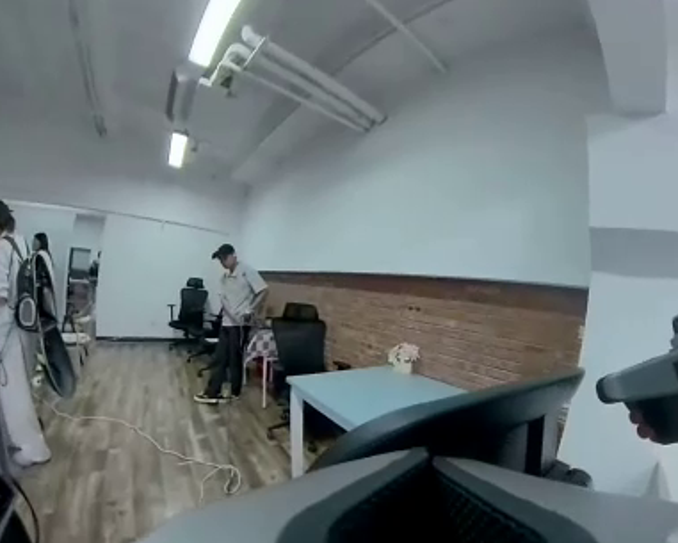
<question>What depth does the camera see the point at [305, 139] at?
(A) 3.78 metres
(B) 1.53 metres
(C) 2.40 metres</question>
<answer>(A) 3.78 metres</answer>
<question>Kindly provide the distance between the point at [292, 321] and the point at [305, 139].
(A) 1.62 metres
(B) 2.55 metres</question>
<answer>(B) 2.55 metres</answer>
<question>Estimate the distance between the camera and the point at [559, 257].
(A) 0.57 metres
(B) 0.18 metres
(C) 0.32 metres
(D) 1.01 metres</question>
<answer>(D) 1.01 metres</answer>
